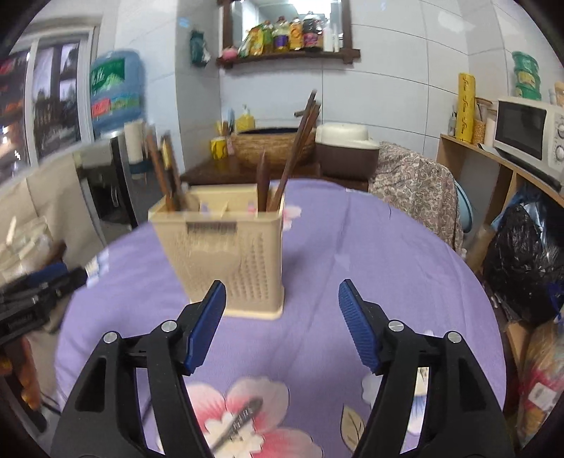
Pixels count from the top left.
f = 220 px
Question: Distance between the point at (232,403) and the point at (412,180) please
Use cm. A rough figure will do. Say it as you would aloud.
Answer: Seventy-eight centimetres.

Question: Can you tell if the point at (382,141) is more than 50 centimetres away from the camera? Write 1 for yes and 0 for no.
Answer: 1

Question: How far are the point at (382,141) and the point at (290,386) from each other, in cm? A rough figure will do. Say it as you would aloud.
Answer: One hundred eighteen centimetres.

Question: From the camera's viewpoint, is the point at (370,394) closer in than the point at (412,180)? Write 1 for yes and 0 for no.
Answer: 1

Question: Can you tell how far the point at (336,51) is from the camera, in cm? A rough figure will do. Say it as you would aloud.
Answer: Seventy-seven centimetres.

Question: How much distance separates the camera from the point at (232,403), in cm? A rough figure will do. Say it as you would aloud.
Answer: Seventeen centimetres.

